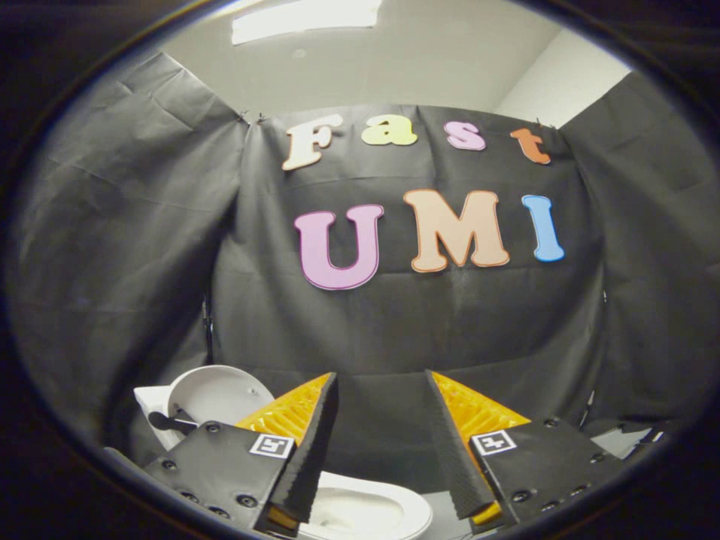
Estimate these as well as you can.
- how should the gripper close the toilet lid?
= push it down slowly and gently
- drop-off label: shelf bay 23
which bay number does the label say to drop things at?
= the label says bay 23.
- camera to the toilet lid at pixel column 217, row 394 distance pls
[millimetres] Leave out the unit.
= 398
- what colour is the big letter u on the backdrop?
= the letter u is light purple with a darker purple edge.
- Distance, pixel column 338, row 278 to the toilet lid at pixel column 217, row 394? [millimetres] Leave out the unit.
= 498
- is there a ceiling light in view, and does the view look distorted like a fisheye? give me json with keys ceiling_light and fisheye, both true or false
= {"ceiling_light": true, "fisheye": true}
